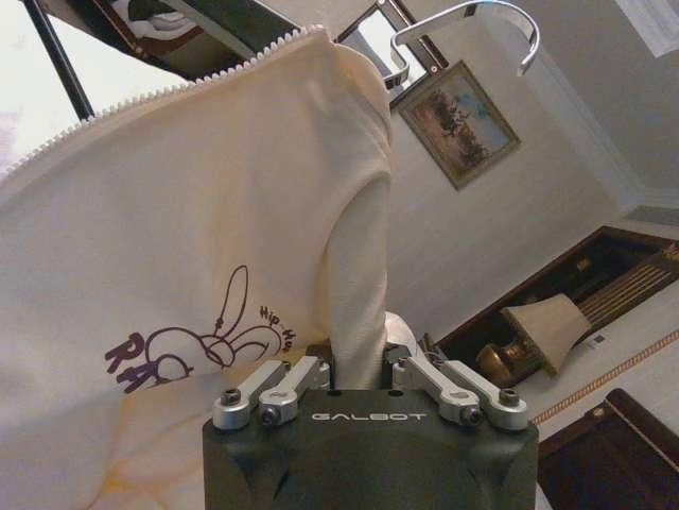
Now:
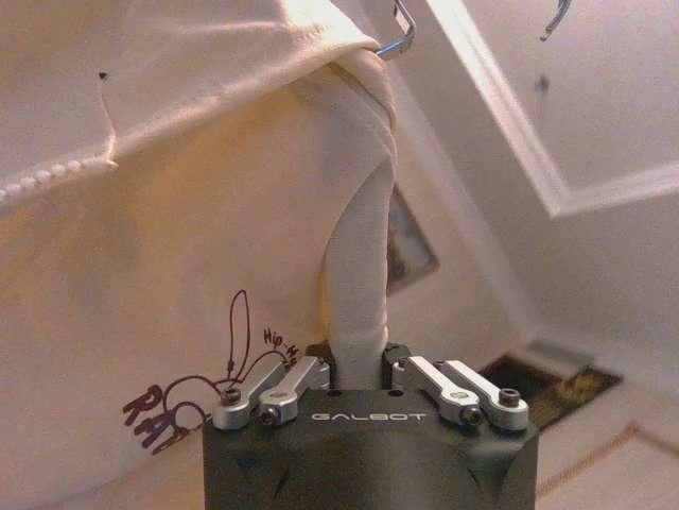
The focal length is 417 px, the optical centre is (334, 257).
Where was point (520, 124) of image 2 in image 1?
out of view
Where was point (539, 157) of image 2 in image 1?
out of view
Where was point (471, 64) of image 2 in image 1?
out of view
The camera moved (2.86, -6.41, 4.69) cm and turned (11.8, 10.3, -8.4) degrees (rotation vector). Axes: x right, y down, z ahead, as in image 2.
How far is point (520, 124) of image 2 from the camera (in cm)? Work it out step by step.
In image 1: out of view, so can't triangulate
Depth by eye ≈ 188.3 cm
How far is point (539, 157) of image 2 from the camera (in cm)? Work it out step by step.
In image 1: out of view, so can't triangulate
Depth by eye ≈ 188.7 cm
